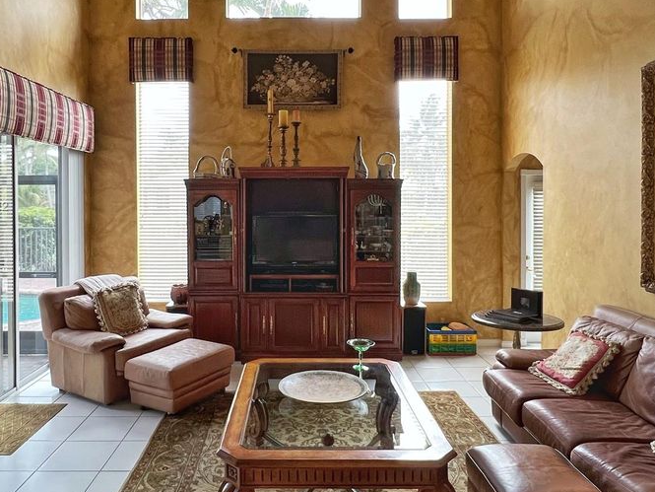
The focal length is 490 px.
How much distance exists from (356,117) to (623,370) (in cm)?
364

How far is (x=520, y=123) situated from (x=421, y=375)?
2813 mm

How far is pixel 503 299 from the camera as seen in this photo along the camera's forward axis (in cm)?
595

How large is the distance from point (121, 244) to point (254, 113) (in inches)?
85.9

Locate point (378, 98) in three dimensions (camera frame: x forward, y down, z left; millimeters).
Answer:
(5685, -1724, -588)

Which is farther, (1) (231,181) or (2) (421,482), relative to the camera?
(1) (231,181)

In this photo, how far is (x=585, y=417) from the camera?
2.91 m

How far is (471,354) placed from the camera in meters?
5.58

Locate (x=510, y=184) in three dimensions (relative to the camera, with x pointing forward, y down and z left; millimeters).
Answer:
(5792, -714, -2083)

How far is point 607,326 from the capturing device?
138 inches

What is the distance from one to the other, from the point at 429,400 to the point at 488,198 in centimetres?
263

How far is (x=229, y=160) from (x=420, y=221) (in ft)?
7.80

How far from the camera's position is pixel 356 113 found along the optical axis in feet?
18.6

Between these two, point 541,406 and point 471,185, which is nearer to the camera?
point 541,406

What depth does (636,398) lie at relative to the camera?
3.00m

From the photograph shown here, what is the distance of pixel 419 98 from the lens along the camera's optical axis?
5.77 meters

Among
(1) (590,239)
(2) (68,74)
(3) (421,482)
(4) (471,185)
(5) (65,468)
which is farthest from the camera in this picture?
(4) (471,185)

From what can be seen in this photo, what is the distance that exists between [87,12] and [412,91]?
153 inches

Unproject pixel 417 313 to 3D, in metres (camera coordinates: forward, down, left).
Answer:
(5.50, 0.71, -0.95)

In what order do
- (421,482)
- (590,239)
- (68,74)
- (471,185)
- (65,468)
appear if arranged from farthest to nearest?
(471,185) → (68,74) → (590,239) → (65,468) → (421,482)

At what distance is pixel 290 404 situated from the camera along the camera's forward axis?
288 centimetres

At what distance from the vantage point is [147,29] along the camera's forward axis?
18.0 ft

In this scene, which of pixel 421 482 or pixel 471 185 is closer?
pixel 421 482
